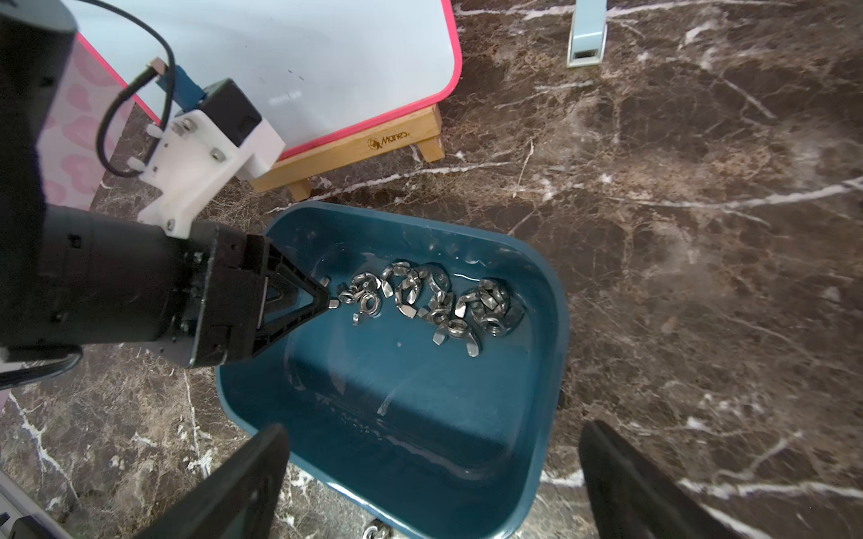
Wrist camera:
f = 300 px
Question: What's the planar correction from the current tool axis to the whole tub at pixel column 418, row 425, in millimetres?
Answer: Move 9 millimeters left and 118 millimeters down.

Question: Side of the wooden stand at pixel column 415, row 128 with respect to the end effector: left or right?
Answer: Left, that's it.

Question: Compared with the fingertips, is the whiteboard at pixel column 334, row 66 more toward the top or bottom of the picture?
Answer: The whiteboard at pixel column 334, row 66 is closer to the top edge than the fingertips.

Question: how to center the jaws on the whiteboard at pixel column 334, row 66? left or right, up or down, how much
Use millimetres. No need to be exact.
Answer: It needs 75 millimeters left and 116 millimeters up.

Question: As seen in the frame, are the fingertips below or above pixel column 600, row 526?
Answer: The fingertips appear above pixel column 600, row 526 in the frame.

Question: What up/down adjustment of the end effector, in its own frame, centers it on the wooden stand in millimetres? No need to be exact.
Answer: 75 millimeters up.

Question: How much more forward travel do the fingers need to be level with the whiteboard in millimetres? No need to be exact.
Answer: 213 millimeters ahead.

